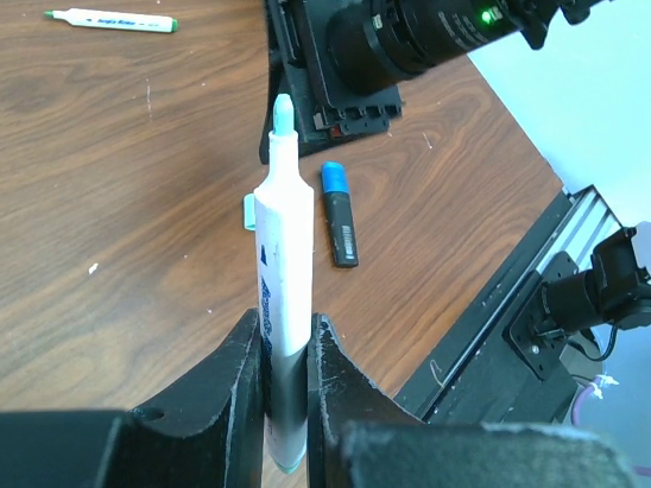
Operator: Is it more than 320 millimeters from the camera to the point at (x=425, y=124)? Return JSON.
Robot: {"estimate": true}
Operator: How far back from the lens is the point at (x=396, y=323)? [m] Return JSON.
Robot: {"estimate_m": 0.443}
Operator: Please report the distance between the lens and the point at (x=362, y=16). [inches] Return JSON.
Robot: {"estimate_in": 10.1}
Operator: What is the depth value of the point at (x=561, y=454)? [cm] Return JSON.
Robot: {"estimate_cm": 3.2}
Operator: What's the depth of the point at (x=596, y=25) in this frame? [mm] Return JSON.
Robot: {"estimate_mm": 656}
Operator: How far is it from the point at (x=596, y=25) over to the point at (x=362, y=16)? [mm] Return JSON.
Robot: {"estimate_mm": 569}
